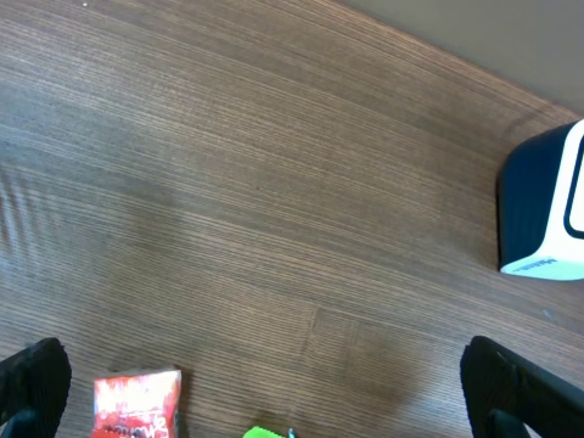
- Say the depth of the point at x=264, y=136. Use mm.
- 331 mm
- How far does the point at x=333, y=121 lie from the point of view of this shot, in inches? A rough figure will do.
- 14 in
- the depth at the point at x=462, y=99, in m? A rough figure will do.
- 0.40 m
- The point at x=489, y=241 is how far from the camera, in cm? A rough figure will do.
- 37 cm
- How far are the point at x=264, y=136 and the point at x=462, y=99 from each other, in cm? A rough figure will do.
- 21 cm
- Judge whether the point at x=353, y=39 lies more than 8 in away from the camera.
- yep
